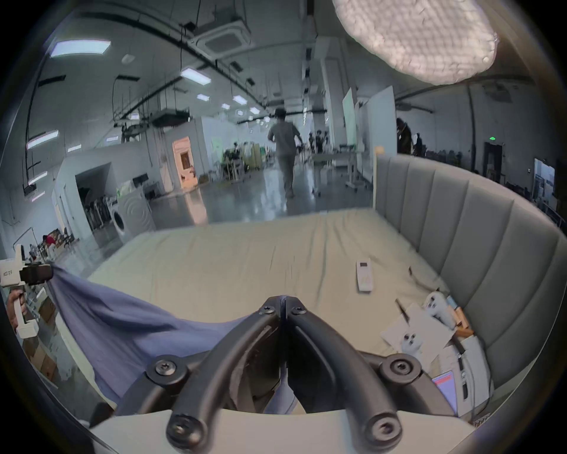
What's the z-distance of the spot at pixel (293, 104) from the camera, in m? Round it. 6.14 m
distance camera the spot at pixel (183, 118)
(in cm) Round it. 530 cm
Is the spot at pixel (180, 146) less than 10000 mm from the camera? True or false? true
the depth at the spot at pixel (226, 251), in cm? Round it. 77 cm
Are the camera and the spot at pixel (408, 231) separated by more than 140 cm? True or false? false
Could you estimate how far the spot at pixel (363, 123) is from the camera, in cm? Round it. 300 cm
